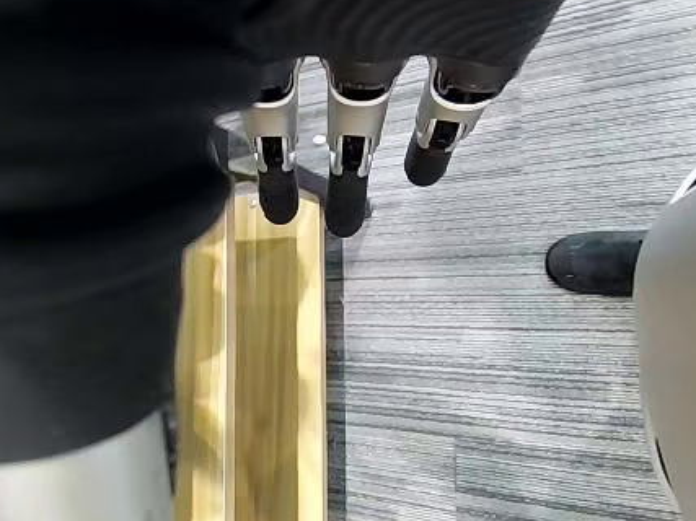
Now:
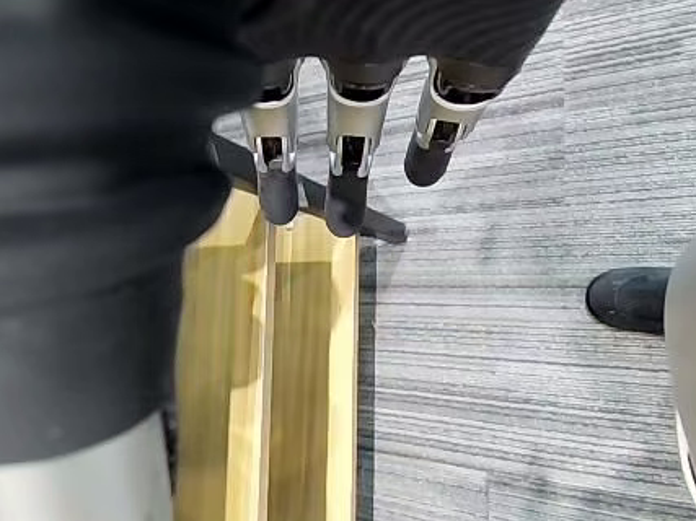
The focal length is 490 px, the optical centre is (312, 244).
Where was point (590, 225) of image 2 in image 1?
[548, 192]
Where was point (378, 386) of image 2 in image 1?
[348, 360]
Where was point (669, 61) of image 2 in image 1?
[618, 28]
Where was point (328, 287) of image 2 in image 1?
[294, 263]
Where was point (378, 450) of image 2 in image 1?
[349, 422]
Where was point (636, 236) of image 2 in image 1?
[592, 202]
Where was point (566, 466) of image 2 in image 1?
[530, 427]
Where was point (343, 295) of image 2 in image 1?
[309, 271]
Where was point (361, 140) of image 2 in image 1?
on the gripper
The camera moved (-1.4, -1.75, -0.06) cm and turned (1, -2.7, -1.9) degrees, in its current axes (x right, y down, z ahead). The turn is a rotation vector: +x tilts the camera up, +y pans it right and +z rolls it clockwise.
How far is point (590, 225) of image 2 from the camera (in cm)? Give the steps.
In image 1: (548, 192)
Lens distortion: small
With the camera's turn undone = (548, 192) rotated by (-1, 2.7, 1.9) degrees = (578, 208)
Parallax in y = 208 - 225 = -17 px
Pixels from centre = 208 - 244 = -36 px
Depth = (focal length · move down - pixels from centre · move ahead) / parallax = (490 · (-1.75) - (-36) · (-0.06)) / (-17) = (-857.5 - 2.16) / (-17) = -859.66 / (-17) = 50.6 cm
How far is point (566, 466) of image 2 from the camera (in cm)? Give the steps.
In image 1: (530, 427)
Lens distortion: small
With the camera's turn undone = (530, 427) rotated by (-1, 2.7, 1.9) degrees = (553, 449)
Parallax in y = 449 - 466 = -17 px
Pixels from centre = 449 - 244 = 205 px
Depth = (focal length · move down - pixels from centre · move ahead) / parallax = (490 · (-1.75) - 205 · (-0.06)) / (-17) = (-857.5 - (-12.3)) / (-17) = -845.2 / (-17) = 49.7 cm
